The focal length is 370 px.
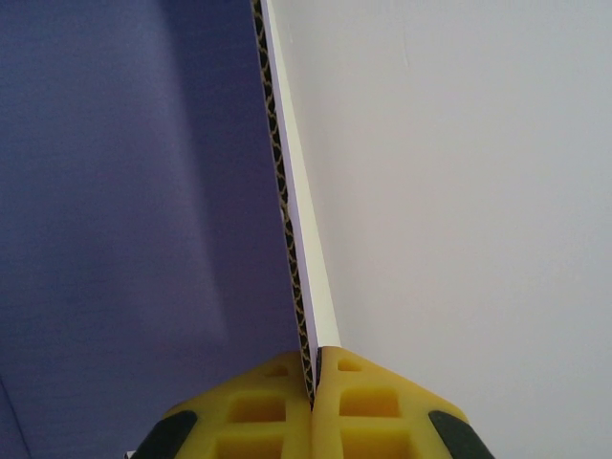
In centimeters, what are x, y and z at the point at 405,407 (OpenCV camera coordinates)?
(1.7, 3.1, 6.4)

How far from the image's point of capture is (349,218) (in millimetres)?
125

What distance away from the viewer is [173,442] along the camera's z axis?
0.183ft

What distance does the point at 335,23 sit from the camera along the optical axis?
0.362 feet

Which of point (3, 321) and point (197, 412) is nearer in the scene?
point (197, 412)

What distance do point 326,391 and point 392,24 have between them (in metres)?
0.102

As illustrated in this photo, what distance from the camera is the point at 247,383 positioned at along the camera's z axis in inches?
2.91

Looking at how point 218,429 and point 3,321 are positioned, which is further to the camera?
point 3,321

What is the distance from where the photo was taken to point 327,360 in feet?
0.272

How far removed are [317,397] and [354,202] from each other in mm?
70

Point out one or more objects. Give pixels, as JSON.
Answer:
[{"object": "card panel", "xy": [125, 191]}]

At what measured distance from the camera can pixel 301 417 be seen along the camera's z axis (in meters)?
0.062

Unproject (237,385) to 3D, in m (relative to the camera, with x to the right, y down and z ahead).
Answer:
(-0.014, 0.031, 0.073)

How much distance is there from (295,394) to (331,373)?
1.2 cm

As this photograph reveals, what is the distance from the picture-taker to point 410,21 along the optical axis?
109 mm

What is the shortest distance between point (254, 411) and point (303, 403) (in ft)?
0.038

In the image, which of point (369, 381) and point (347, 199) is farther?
point (347, 199)

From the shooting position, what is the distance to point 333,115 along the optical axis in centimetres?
11.7
